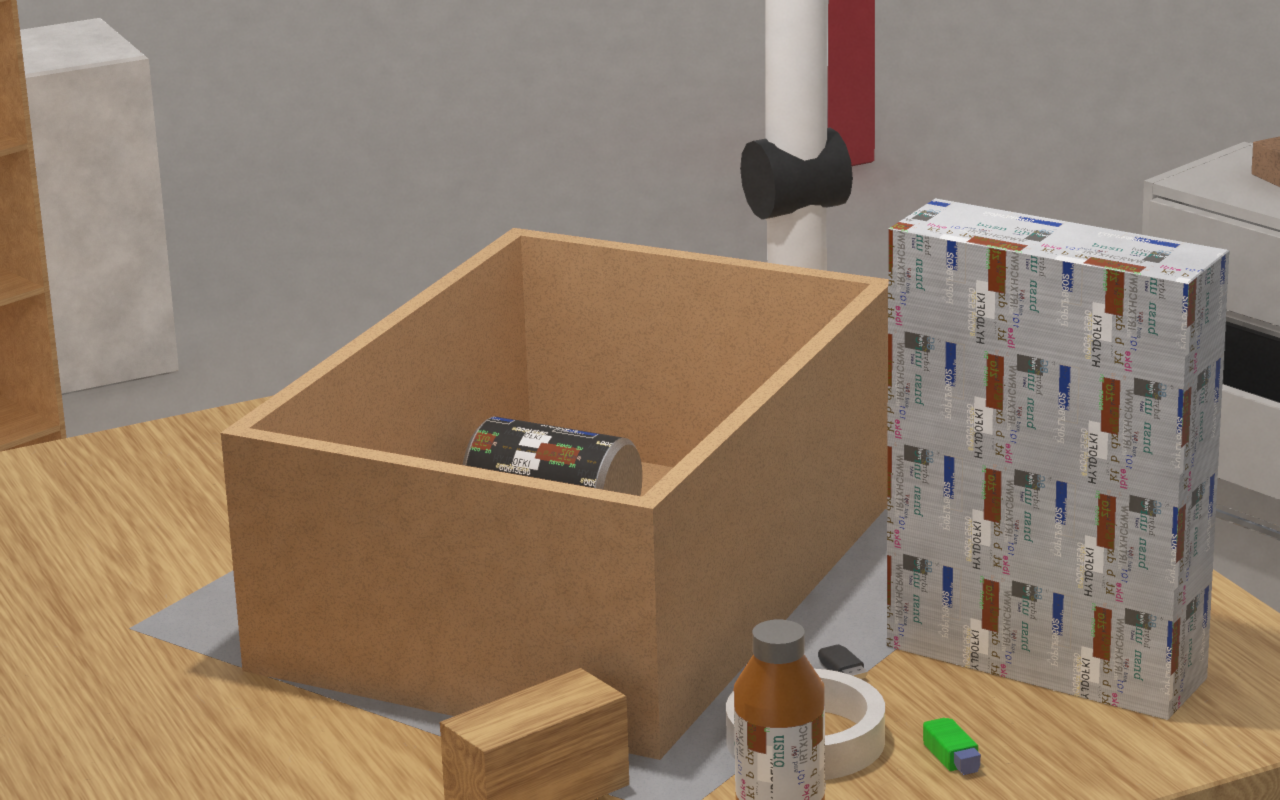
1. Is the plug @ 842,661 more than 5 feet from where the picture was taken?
Yes
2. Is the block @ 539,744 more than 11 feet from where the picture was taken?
No
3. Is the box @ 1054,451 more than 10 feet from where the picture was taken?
No
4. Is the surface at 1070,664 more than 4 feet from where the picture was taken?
Yes
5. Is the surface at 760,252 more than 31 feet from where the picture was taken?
No
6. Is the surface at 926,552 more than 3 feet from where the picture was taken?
Yes
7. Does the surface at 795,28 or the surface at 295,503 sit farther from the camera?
The surface at 795,28
